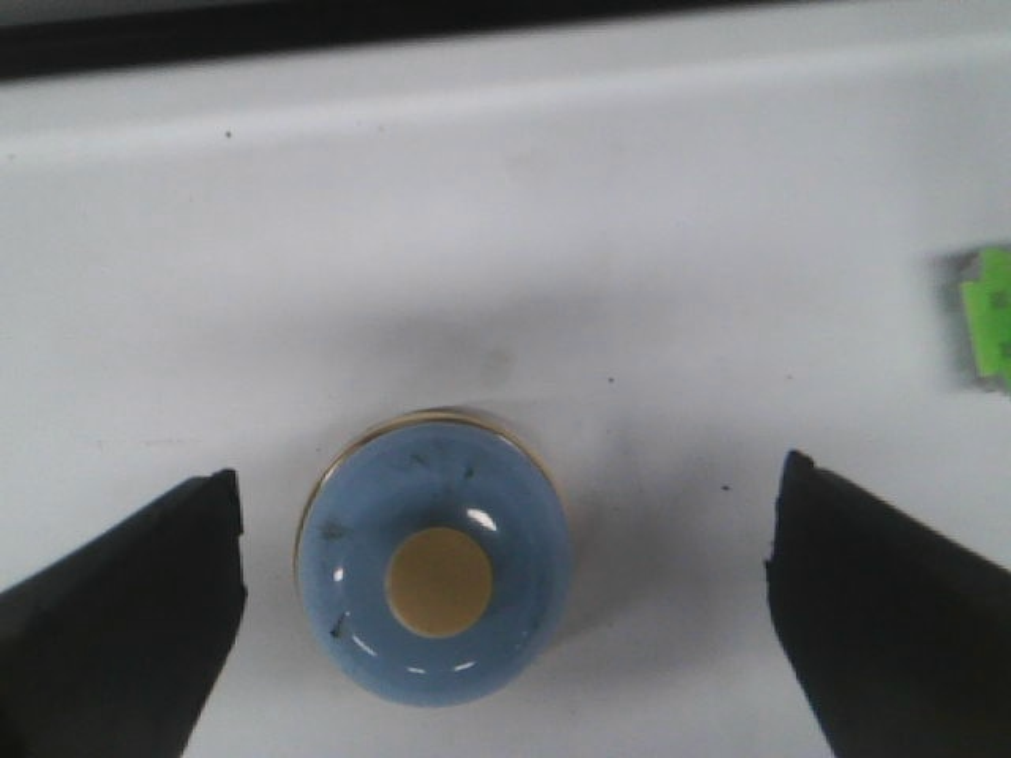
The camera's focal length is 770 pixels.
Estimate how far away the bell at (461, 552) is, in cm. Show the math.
Actual size ≈ 5.5 cm
Edge pixels: (301, 588), (566, 529)
Apparent size = √((566 - 301)² + (588 - 529)²) = 271 px
Depth = focal length × actual size / apparent size = 770 × 5.5 / 271 = 15.6 cm
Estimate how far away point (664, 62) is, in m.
0.211
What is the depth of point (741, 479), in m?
0.200
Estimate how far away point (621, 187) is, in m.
0.206
